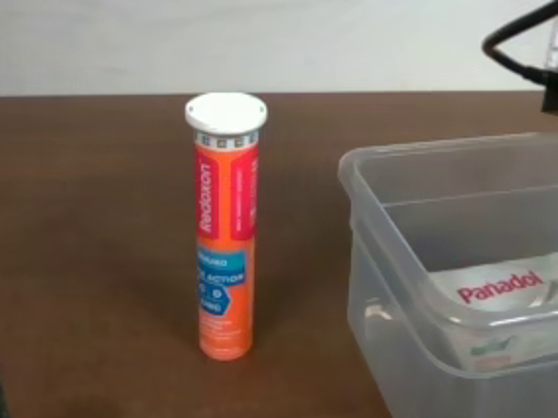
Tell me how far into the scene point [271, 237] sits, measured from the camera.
Close to 42.9 cm.

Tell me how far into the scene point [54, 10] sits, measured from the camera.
Close to 56.7 cm.

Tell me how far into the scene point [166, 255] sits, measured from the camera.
Close to 40.8 cm.

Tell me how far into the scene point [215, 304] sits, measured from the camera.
Close to 31.9 cm.

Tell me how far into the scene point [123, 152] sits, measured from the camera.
Close to 51.8 cm.

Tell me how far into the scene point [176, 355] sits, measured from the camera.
Close to 33.8 cm.

